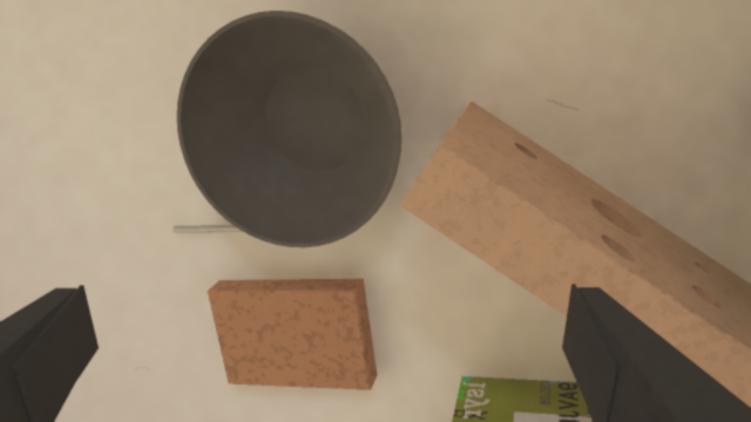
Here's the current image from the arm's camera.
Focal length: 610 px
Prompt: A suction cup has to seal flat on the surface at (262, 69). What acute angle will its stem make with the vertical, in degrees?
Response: 47 deg

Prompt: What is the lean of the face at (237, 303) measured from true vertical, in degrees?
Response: 90 deg

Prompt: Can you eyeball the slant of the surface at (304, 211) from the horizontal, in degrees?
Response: 55 deg

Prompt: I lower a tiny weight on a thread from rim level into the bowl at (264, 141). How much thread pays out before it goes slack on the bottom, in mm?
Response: 30mm

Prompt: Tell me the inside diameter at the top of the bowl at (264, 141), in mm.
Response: 80mm

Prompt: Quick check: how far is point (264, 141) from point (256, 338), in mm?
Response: 87mm

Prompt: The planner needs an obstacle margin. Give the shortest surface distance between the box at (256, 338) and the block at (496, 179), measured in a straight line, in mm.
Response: 67mm

